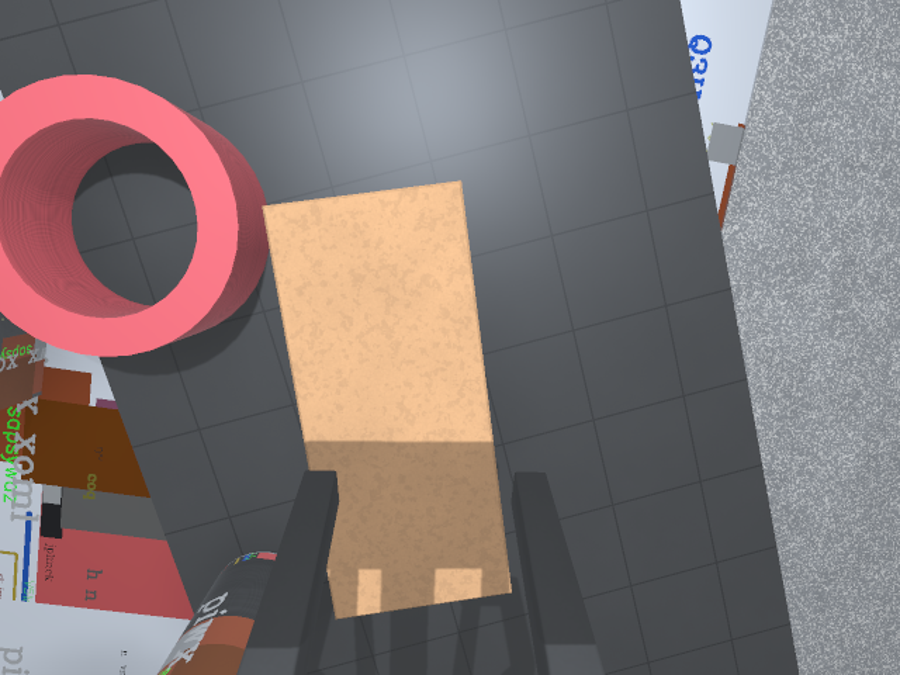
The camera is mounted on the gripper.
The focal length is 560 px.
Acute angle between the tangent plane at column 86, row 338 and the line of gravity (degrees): 90°
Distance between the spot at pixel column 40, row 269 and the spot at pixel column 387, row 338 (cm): 16.5 cm
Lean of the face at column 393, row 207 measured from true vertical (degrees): 90°
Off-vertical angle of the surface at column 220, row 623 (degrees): 0°
